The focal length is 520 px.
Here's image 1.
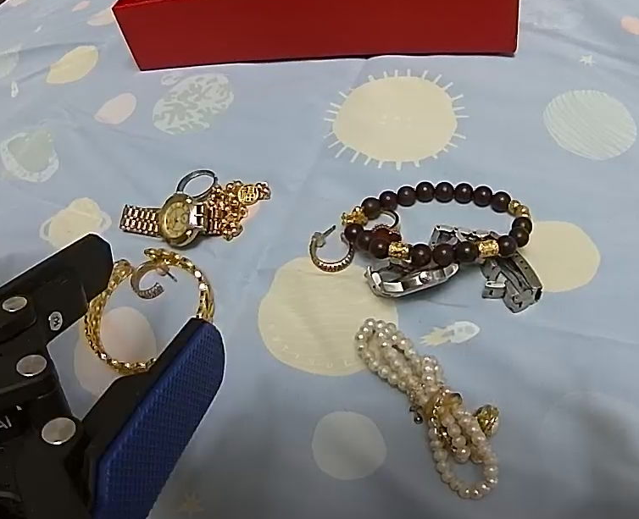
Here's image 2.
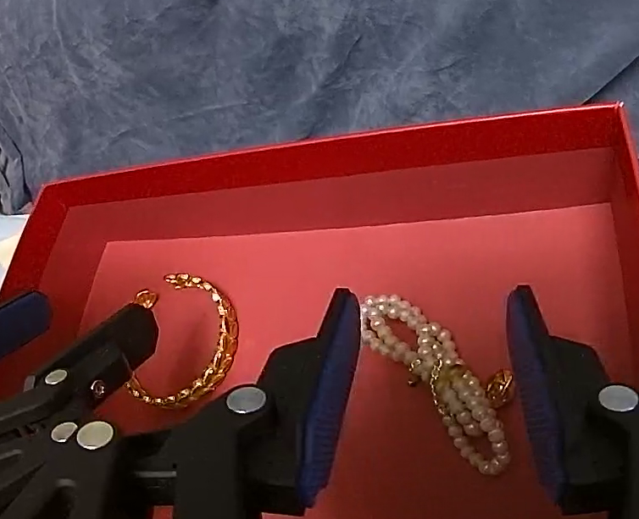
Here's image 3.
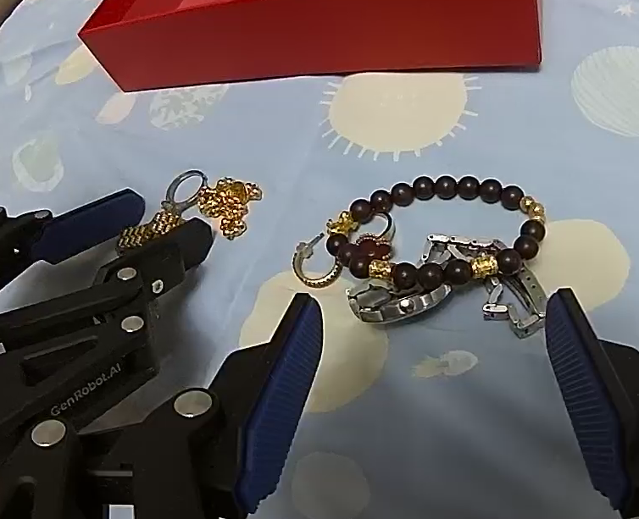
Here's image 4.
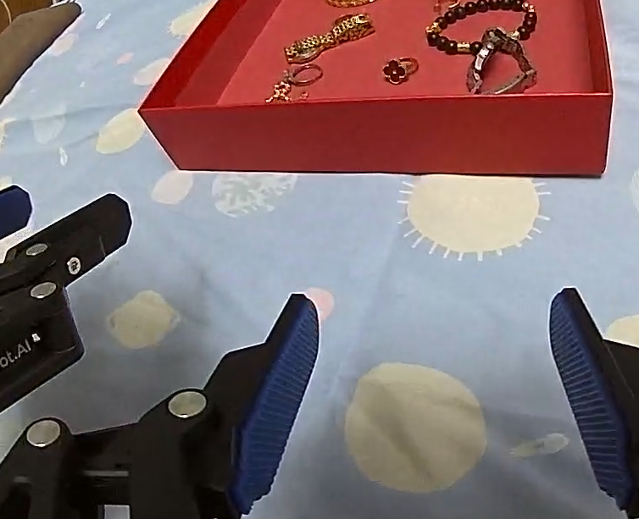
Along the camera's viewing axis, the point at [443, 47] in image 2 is 53 cm out.
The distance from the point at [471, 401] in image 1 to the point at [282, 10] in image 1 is 21 cm.
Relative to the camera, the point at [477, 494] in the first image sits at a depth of 15 cm.
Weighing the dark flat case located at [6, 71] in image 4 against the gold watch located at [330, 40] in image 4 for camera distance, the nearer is the gold watch.
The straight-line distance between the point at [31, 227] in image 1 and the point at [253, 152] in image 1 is 13 cm.
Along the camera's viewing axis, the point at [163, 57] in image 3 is 25 cm out.
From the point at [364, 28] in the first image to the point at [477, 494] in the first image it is 23 cm.
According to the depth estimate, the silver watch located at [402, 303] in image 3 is 15 cm from the camera.
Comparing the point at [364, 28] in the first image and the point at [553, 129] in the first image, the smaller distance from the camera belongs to the point at [553, 129] in the first image.
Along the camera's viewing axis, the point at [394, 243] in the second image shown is 19 cm out.
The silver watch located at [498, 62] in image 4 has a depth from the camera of 27 cm.
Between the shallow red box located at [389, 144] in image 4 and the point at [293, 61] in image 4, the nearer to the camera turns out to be the shallow red box located at [389, 144] in image 4.
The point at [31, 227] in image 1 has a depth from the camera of 25 cm.
